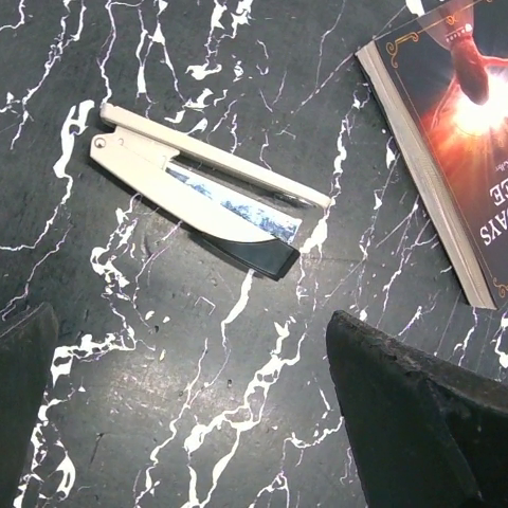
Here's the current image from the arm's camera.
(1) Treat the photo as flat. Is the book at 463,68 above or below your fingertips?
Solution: above
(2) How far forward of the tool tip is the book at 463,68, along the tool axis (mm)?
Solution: approx. 229 mm
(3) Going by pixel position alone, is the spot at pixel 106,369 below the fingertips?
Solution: yes
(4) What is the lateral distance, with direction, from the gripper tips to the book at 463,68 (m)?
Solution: right 0.19 m
